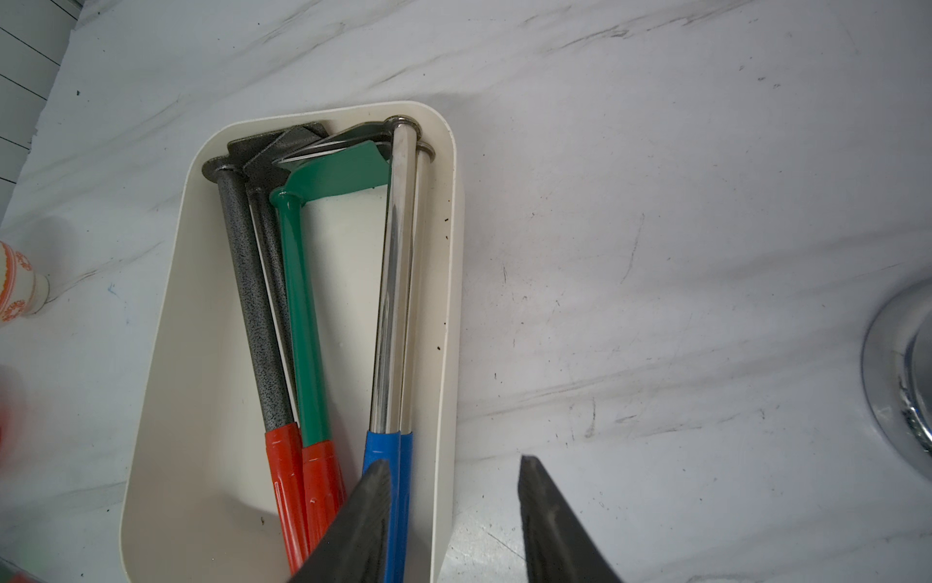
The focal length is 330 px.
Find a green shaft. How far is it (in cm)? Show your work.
Location: (306, 343)
Opposite edges: (285, 191), (317, 442)
Size in pixels = sqrt((317 - 285)^2 + (442 - 191)^2) = 253 px
Real size: about 22.5 cm
Distance = focal length * real size / size in pixels = 330 * 22.5 / 253 = 29.3 cm
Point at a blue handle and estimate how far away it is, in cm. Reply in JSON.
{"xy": [383, 444], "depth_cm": 24.0}
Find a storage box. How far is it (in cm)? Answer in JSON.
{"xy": [199, 531], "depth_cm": 29.2}
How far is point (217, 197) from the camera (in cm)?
32.3
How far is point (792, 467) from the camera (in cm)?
23.8
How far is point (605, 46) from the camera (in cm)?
33.1
